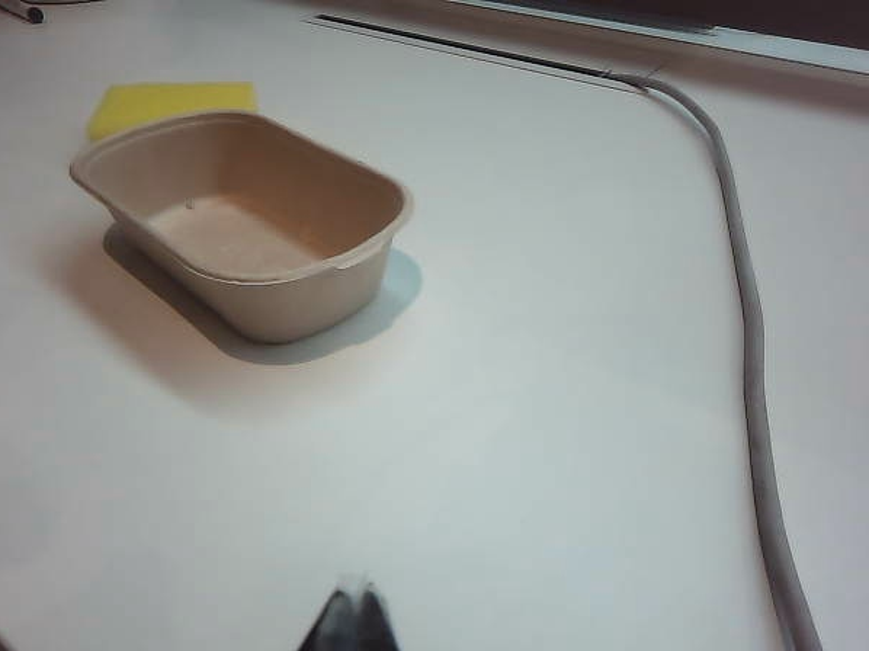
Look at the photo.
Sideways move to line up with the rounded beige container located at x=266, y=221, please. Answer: Left: 0.083 m.
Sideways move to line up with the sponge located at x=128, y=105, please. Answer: Left: 0.192 m.
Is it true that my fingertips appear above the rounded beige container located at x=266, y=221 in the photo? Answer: No.
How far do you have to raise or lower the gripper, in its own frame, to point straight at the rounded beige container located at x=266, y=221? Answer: Down: 0.059 m.
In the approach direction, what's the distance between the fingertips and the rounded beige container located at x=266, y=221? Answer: Approximately 0.307 m.
